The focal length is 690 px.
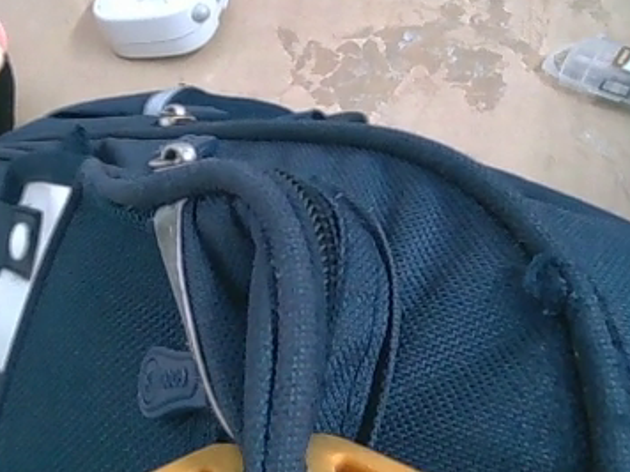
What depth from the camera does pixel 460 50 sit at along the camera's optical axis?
19.57 inches

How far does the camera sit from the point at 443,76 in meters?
0.483

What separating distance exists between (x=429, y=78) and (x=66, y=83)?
269 millimetres

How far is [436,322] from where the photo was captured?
123 millimetres

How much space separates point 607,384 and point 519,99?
1.259ft

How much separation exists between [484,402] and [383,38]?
0.431m

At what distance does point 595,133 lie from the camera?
17.48 inches

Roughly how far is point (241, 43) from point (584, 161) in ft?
0.848

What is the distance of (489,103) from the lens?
1.526ft

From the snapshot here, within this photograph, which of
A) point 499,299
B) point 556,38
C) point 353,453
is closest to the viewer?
point 353,453

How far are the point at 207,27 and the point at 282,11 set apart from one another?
0.225ft

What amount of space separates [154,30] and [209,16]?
41 millimetres

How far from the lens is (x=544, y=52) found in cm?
48.9

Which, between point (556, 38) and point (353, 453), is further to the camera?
point (556, 38)

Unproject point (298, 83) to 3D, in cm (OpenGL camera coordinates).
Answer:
(-1.2, 10.8, -49.0)

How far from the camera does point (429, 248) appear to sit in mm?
125

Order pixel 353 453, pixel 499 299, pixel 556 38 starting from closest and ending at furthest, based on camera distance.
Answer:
pixel 353 453 < pixel 499 299 < pixel 556 38

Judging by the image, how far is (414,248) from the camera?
4.94 inches

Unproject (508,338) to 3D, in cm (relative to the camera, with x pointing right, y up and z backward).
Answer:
(3.3, -1.7, -12.1)

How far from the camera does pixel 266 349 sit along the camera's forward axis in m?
0.085

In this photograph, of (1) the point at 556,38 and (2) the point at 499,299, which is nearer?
(2) the point at 499,299

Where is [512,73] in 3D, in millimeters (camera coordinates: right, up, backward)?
(134, 112, -480)
